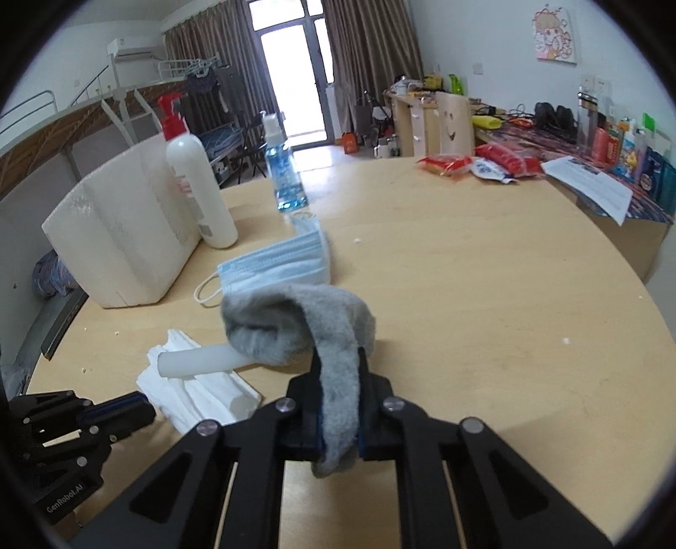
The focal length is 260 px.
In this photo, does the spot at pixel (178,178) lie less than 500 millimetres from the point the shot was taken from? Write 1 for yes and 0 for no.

1

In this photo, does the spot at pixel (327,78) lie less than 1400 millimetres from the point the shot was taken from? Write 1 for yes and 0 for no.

0

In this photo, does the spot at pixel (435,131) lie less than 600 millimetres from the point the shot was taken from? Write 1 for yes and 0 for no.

0

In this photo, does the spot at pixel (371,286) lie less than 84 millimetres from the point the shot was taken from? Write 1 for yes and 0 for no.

0

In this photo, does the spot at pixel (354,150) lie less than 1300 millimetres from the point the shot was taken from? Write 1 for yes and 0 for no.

0

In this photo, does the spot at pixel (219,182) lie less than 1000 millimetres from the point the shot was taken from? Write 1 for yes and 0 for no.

0

